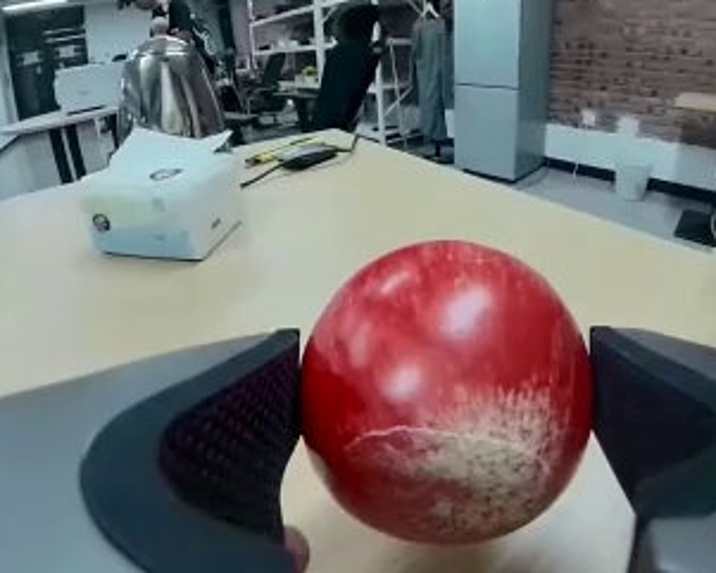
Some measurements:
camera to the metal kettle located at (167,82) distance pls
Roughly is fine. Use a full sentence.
The range from the camera to the metal kettle located at (167,82) is 35cm.
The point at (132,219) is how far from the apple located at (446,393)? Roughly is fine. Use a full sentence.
The estimated distance from the point at (132,219) to the apple located at (446,393) is 34cm.
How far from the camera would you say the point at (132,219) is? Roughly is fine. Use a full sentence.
The camera sees the point at (132,219) at a depth of 32cm.
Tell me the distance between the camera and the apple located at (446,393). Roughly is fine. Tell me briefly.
The depth of the apple located at (446,393) is 7cm.
